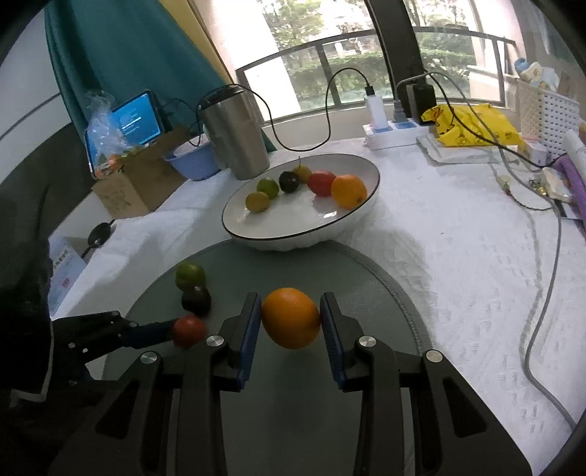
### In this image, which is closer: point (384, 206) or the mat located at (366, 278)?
the mat located at (366, 278)

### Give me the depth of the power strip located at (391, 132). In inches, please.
approx. 11.7 inches

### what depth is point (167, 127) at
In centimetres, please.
approx. 51.8 centimetres

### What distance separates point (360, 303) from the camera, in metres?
approx. 0.146 metres

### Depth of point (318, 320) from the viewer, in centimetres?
approx. 11.6 centimetres

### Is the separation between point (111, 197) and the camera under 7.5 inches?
no

